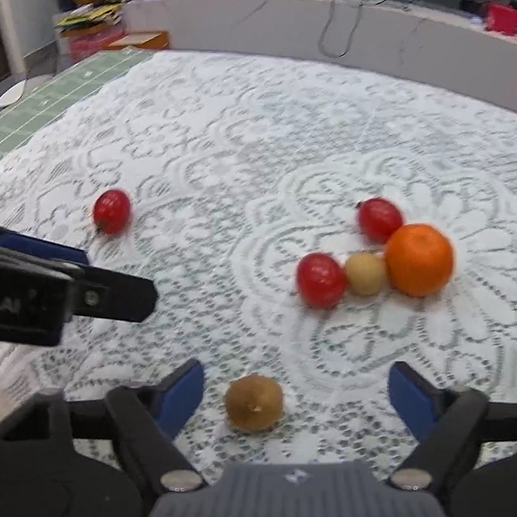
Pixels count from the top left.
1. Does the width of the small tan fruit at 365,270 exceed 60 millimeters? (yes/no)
no
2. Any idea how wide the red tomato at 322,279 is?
28 millimeters
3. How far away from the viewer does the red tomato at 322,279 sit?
213 millimeters
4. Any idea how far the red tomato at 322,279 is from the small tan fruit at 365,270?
26 millimeters
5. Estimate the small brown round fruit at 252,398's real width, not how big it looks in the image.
27 millimeters
